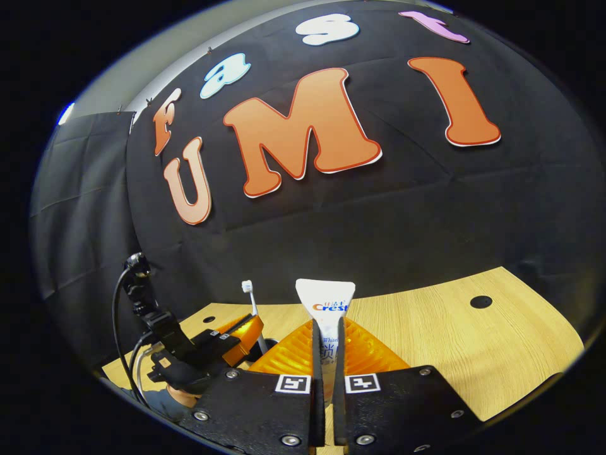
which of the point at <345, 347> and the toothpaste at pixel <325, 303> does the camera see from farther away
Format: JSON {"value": "toothpaste at pixel <325, 303>"}
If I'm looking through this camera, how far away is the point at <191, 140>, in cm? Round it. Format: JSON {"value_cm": 57}
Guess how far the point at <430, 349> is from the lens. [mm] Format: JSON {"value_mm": 234}
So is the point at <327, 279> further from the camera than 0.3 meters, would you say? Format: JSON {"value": true}
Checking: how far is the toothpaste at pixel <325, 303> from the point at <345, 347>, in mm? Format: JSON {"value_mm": 52}
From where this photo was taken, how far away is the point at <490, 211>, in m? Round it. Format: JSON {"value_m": 0.31}
